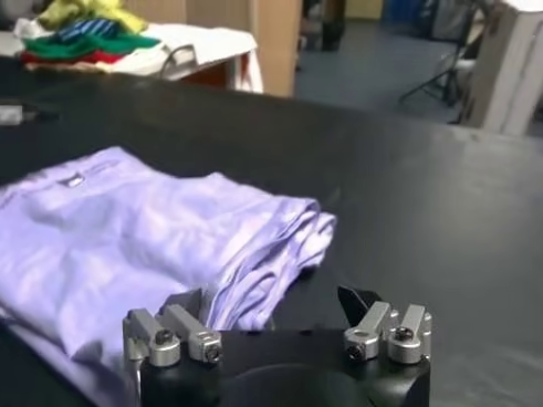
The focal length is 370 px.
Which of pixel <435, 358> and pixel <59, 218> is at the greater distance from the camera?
Pixel <59, 218>
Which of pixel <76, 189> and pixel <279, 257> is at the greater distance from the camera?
Pixel <76, 189>
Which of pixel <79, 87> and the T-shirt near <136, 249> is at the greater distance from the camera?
Pixel <79, 87>
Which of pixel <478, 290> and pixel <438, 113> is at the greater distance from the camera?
Pixel <438, 113>
